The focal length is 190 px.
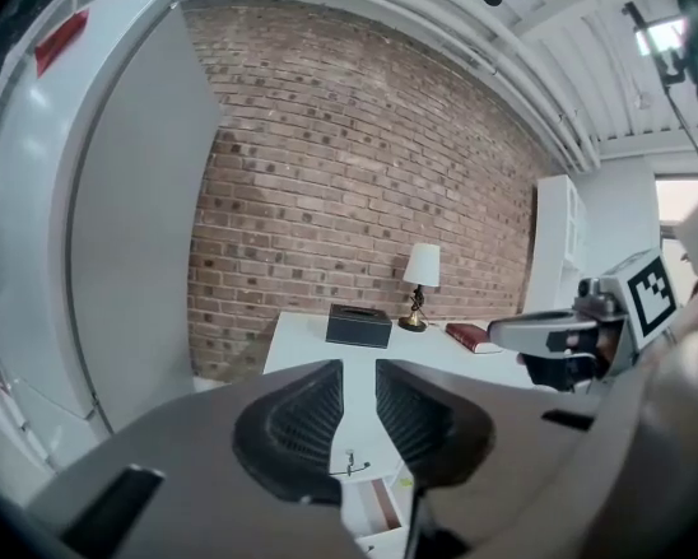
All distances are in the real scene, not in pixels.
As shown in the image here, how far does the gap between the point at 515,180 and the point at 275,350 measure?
5.983ft

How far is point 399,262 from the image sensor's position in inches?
35.47

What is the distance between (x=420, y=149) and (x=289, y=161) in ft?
2.160

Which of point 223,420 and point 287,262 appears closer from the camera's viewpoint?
point 223,420

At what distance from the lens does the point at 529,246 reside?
3.966ft

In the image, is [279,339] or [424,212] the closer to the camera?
[279,339]

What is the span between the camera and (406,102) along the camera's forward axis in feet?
2.461

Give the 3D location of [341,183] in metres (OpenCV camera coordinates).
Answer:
(-0.032, -0.409, 0.762)

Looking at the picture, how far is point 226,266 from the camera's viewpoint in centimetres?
70.6

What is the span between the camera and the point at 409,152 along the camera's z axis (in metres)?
0.809

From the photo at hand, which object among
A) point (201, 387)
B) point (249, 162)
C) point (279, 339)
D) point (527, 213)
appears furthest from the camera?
point (527, 213)

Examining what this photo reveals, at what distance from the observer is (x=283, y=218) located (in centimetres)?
73.0

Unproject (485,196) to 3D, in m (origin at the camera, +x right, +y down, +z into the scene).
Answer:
(0.870, -0.515, 0.987)

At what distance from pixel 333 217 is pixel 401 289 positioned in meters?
0.480

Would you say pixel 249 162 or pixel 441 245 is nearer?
pixel 249 162

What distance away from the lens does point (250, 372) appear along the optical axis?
807 millimetres

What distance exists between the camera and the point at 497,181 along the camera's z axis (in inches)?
39.33

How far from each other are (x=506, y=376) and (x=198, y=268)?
3.848 feet

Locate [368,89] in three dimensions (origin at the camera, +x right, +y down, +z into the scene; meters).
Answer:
(0.089, -0.939, 0.692)

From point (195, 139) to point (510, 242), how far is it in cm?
181.7

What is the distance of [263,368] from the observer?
0.820m

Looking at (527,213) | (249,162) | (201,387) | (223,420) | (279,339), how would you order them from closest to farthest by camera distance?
(223,420)
(279,339)
(249,162)
(201,387)
(527,213)

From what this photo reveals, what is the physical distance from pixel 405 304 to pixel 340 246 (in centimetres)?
44.6
